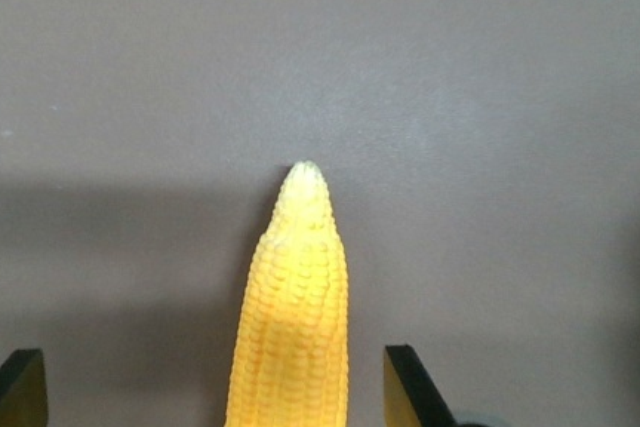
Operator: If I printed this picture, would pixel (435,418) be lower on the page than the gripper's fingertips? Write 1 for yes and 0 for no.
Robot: 1
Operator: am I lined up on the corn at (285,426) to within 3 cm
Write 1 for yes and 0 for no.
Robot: 0
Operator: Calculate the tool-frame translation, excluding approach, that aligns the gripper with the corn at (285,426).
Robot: 2.2 cm right, 4.5 cm down
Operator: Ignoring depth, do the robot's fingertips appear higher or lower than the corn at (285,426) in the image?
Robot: higher
